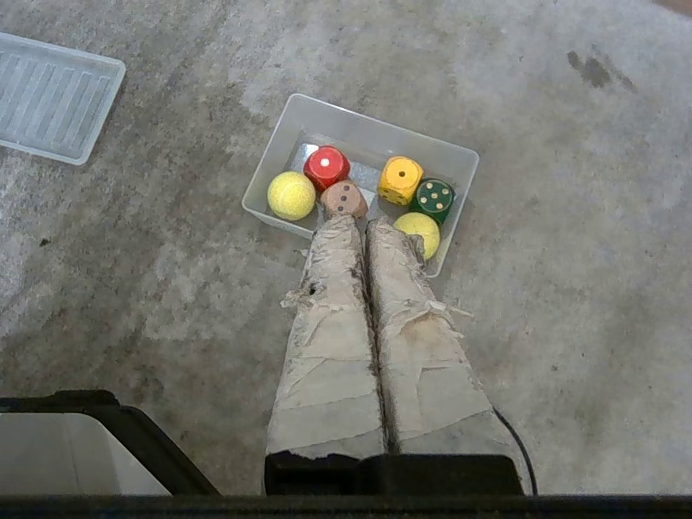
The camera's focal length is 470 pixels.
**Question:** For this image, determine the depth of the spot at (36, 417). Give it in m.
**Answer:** Depth: 0.359 m.

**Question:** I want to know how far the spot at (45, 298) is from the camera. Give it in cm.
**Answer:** 63.4 cm.

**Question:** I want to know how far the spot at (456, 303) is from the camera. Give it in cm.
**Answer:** It's roughly 63.1 cm from the lens.

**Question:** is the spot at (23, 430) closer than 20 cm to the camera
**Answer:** nope

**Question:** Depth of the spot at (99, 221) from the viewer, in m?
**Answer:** Roughly 0.658 m.

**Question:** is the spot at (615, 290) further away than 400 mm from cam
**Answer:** yep

